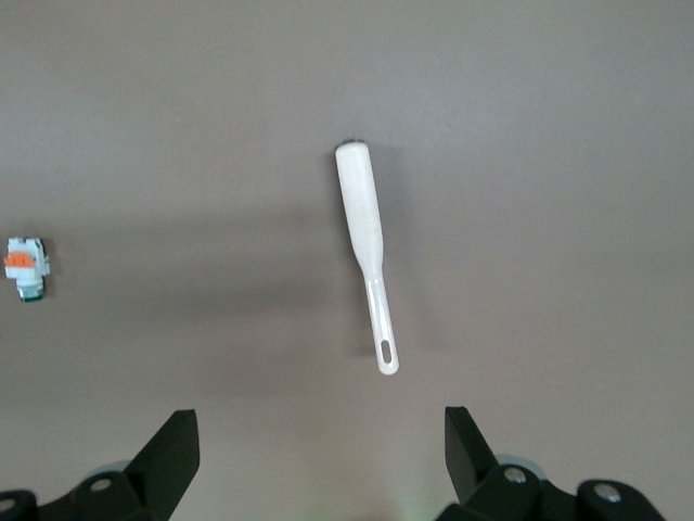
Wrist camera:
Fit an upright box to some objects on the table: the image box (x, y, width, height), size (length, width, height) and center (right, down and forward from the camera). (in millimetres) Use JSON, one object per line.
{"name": "white plastic spatula", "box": [335, 141, 64, 233], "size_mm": [271, 39, 75], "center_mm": [29, -5, 516]}
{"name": "white and orange toy", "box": [4, 238, 46, 64], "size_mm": [81, 37, 33], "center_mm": [-416, 13, 549]}

